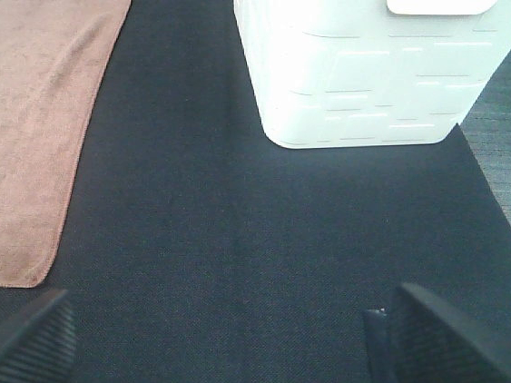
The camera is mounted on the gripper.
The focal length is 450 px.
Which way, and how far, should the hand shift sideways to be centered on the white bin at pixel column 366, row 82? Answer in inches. 5.1 to the right
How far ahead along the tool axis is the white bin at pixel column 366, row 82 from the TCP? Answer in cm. 31.6
